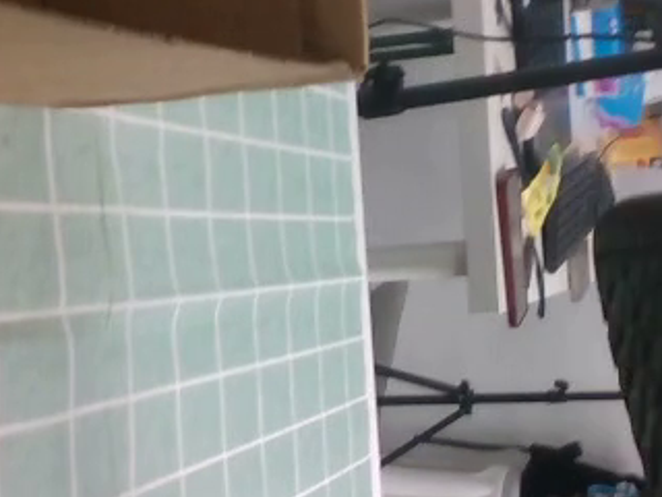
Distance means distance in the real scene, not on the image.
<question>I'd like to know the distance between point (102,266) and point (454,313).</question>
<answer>222.8 centimetres.</answer>
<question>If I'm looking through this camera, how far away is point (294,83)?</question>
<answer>41.1 centimetres.</answer>
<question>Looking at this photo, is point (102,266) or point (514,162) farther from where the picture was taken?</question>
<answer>Point (514,162).</answer>
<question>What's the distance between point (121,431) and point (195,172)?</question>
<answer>13.6 centimetres.</answer>
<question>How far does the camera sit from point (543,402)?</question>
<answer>260.0 centimetres.</answer>
